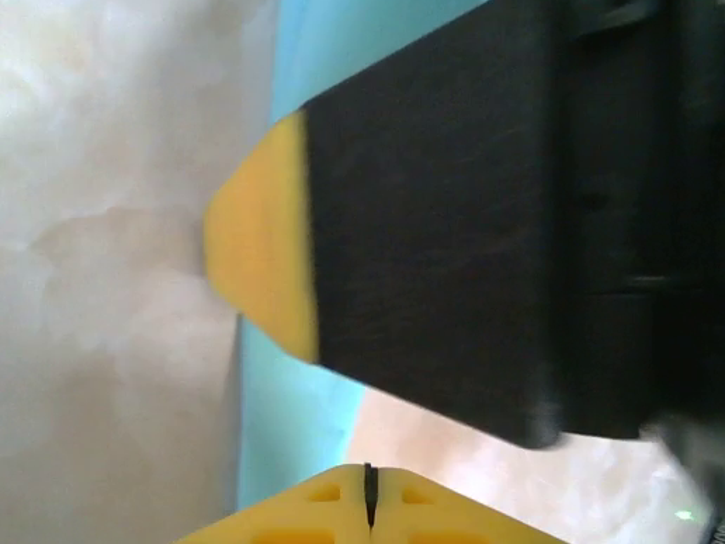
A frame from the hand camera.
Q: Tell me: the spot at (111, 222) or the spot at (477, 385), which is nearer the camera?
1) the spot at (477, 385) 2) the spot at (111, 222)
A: 1) the spot at (477, 385)
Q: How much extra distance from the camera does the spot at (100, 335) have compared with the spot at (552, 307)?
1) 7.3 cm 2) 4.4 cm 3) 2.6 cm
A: 3) 2.6 cm
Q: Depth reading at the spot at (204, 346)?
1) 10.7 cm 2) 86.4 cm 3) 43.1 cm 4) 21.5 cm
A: 1) 10.7 cm
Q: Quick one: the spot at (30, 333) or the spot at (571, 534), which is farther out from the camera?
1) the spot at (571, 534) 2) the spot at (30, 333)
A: 1) the spot at (571, 534)
